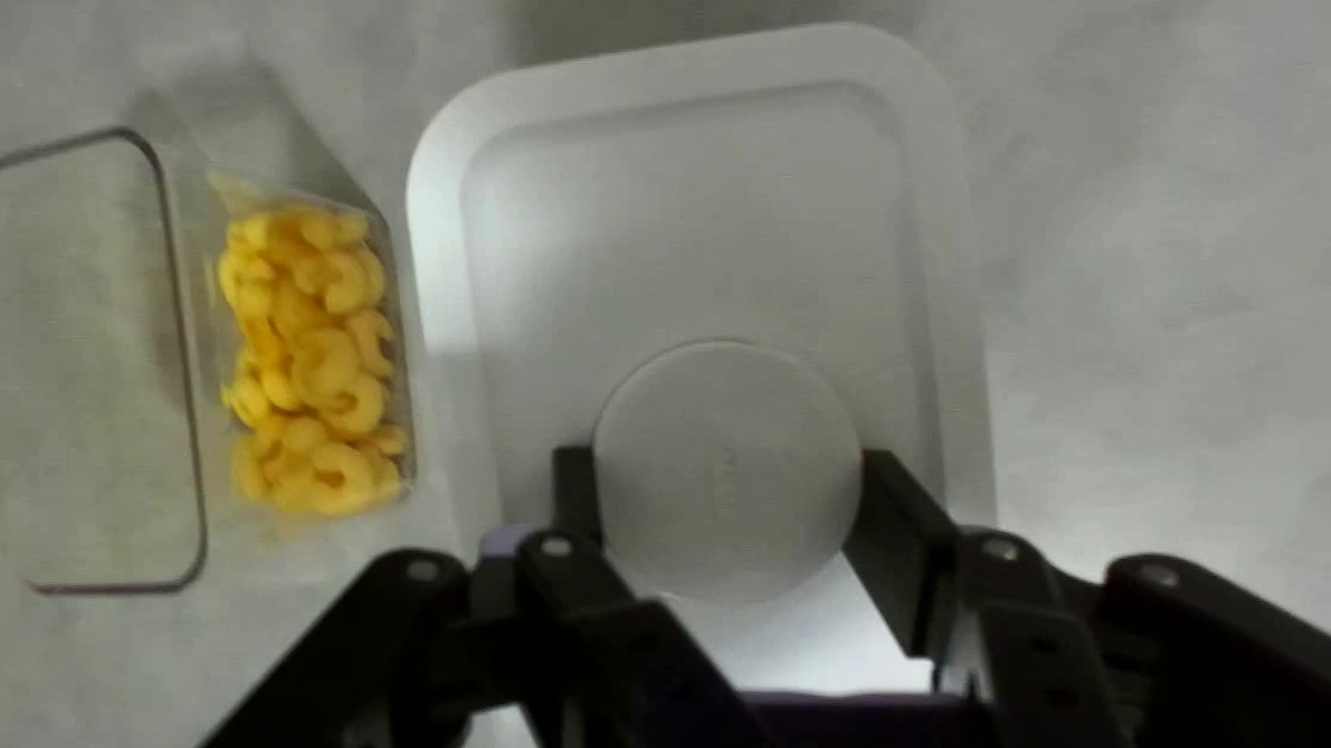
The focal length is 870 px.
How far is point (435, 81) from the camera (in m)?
0.42
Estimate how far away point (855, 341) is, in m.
0.18
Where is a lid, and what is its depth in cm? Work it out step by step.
Pixel: (67, 255)
Edge pixels: (55, 142), (109, 590)
Size in pixels = √((109 − 55)² + (590 − 142)²) = 451 px
Actual size ≈ 15.8 cm
Distance from the camera = focal length × actual size ÷ size in pixels = 870 × 15.8 ÷ 451 = 30.5 cm
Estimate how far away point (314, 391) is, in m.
0.40
